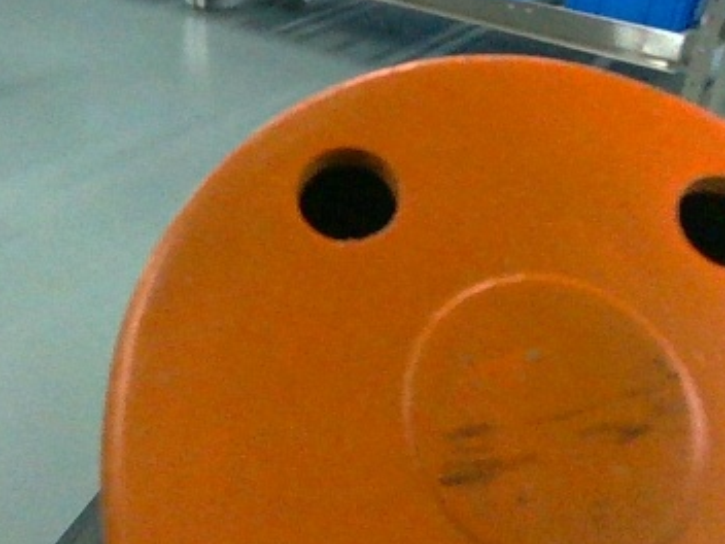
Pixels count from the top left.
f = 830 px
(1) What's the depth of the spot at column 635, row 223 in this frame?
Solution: 0.078 meters
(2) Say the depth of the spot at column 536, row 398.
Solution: 0.071 meters
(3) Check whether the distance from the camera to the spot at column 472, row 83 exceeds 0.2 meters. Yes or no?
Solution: No
